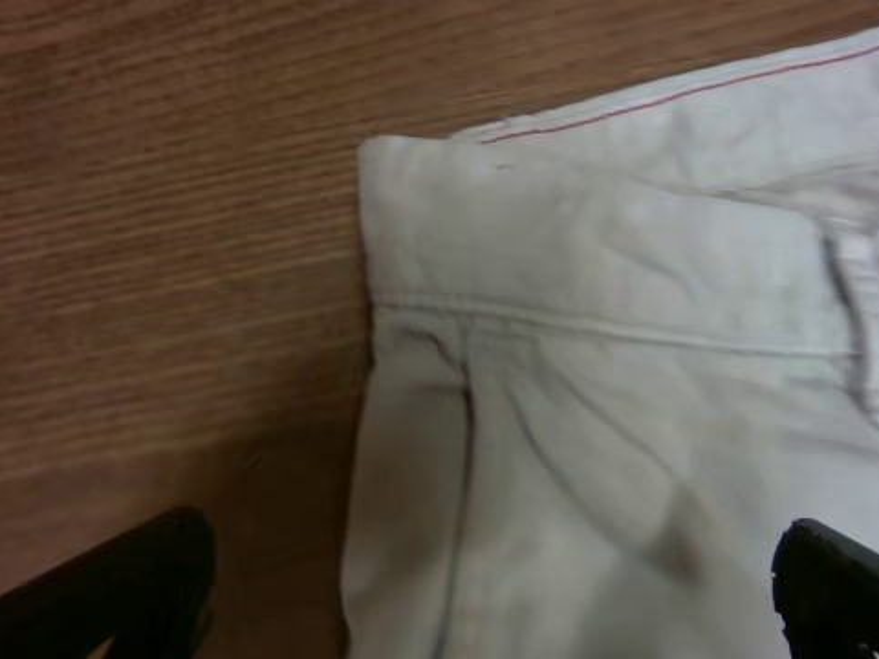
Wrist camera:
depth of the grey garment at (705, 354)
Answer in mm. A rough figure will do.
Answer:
Estimated at 158mm.
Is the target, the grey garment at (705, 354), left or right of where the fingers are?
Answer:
Pretty sure it's right.
